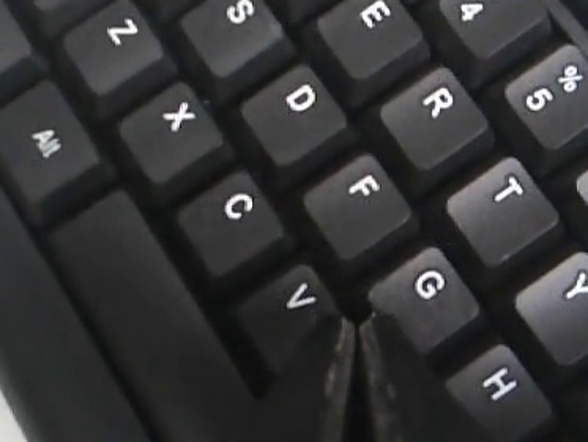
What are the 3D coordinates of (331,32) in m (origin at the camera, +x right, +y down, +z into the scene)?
(0.007, -0.033, 0.133)

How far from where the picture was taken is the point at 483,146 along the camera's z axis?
0.13 m

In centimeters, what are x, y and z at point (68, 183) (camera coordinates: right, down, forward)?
(-3.9, -0.6, 13.7)

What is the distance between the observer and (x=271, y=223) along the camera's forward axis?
130 mm

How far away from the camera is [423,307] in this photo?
12.4 cm

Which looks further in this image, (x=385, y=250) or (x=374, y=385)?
(x=385, y=250)

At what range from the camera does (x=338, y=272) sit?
0.13 m

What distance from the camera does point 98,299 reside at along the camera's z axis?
134 millimetres

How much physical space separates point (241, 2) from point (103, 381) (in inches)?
2.72

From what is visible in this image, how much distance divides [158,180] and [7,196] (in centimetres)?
2.9

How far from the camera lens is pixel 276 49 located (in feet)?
0.44

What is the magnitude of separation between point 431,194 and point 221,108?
39 millimetres

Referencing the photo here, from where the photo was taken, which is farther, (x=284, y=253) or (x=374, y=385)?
(x=284, y=253)

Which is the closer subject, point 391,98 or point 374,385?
point 374,385

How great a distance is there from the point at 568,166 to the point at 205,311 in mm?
65

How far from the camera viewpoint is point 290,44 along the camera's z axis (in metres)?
0.14

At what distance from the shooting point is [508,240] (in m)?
0.12

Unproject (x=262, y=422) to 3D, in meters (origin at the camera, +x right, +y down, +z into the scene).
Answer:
(-0.003, 0.021, 0.085)

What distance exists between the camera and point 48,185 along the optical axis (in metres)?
0.14

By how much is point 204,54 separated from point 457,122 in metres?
0.04
